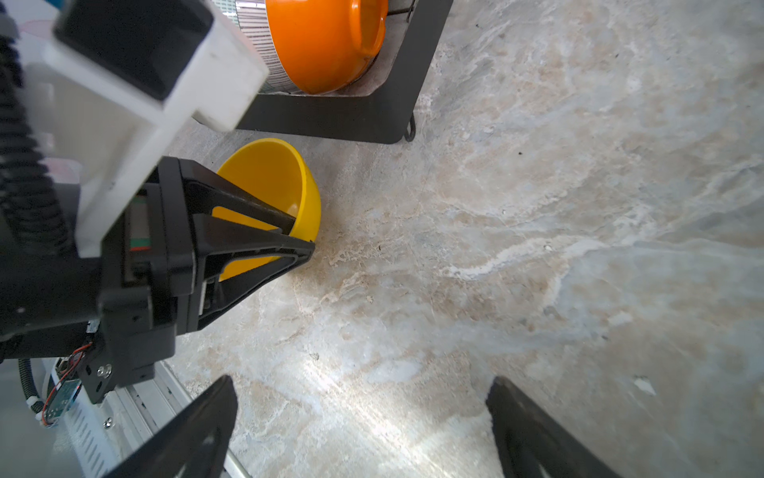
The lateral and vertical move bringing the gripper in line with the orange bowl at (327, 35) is 30 millimetres to the left and 125 millimetres up.
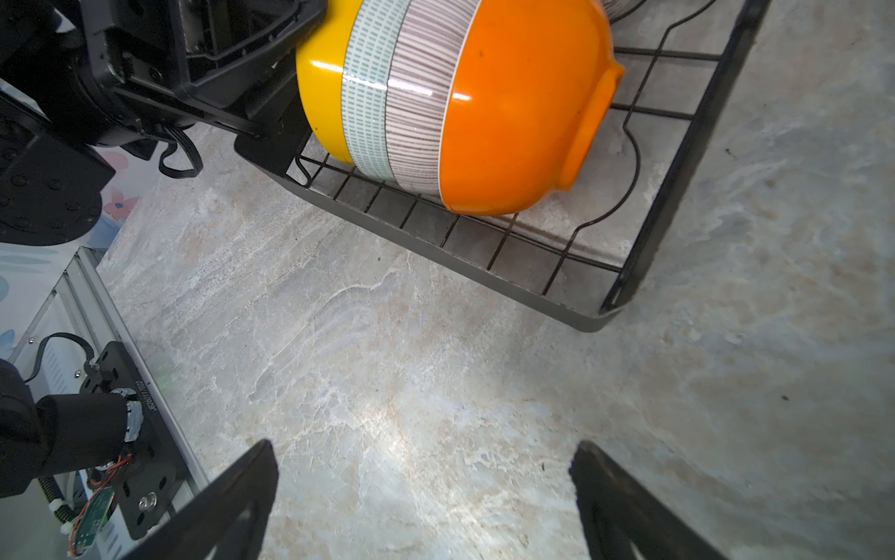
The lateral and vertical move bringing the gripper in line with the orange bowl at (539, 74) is 46 millimetres to the right and 101 millimetres up.
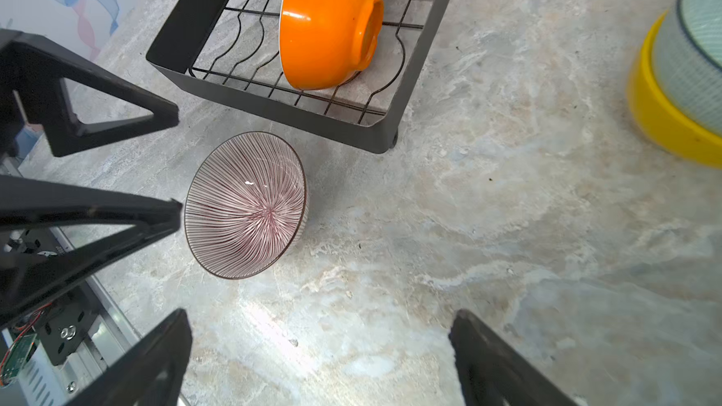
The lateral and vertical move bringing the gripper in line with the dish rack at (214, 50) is 161 millimetres to the left and 51 millimetres up.
